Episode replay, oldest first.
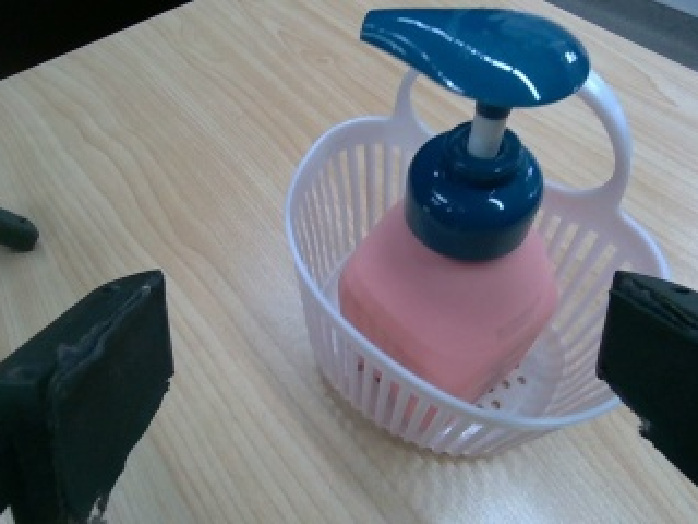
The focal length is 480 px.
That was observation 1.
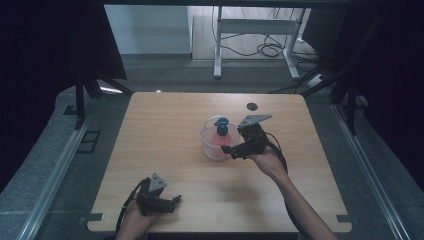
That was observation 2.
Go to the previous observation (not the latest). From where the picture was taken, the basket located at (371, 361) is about 15 cm away.
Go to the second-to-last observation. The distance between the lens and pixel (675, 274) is 26 cm.
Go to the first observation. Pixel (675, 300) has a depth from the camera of 8 cm.
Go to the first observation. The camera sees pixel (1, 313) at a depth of 27 cm.
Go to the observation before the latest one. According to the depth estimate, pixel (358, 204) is 23 cm from the camera.
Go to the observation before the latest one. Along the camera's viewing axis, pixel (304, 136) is 34 cm out.
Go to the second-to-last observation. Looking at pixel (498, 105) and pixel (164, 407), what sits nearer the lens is pixel (498, 105).
